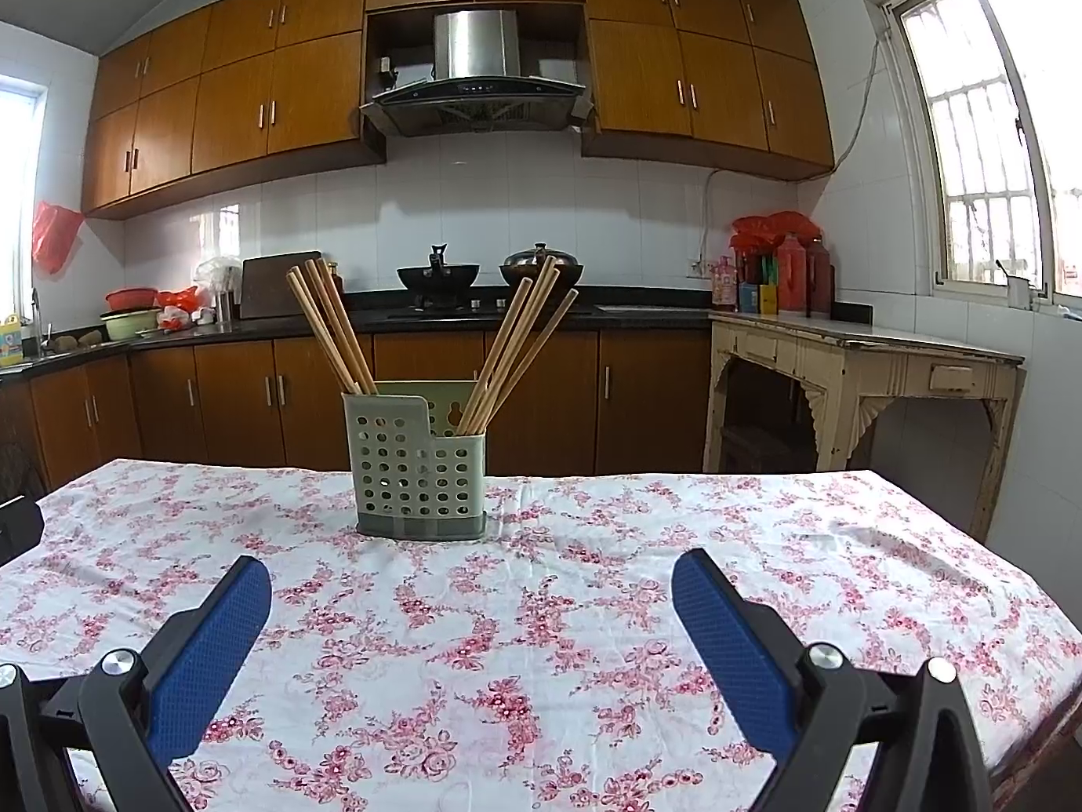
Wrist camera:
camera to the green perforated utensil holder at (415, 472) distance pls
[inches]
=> Approximately 16.8 in.
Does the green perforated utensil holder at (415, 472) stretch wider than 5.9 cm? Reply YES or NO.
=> YES
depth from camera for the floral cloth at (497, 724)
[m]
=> Looks like 0.231 m.
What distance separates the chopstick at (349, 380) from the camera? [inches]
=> Roughly 16.1 in.
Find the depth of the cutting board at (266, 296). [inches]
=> About 79.7 in from the camera.
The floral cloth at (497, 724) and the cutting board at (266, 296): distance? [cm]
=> Roughly 215.8 cm in a straight line.
